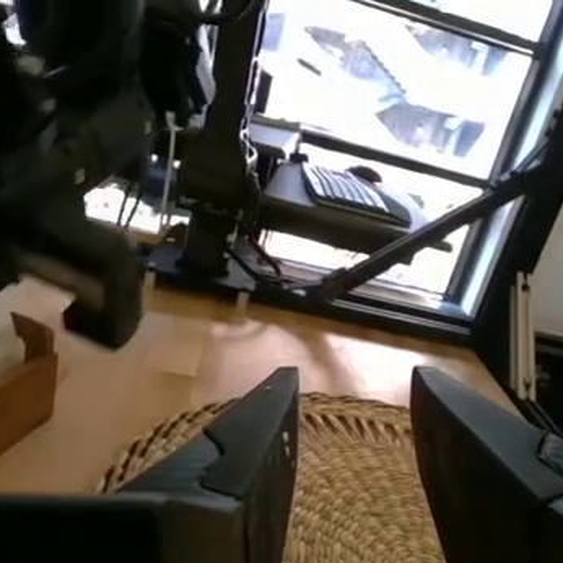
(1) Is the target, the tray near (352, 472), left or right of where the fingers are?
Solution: Right
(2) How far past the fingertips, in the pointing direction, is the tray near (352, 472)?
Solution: Around 206 millimeters
